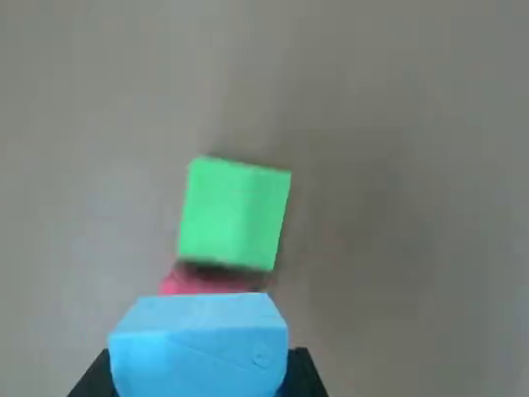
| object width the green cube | 61 millimeters |
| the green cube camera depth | 235 millimeters |
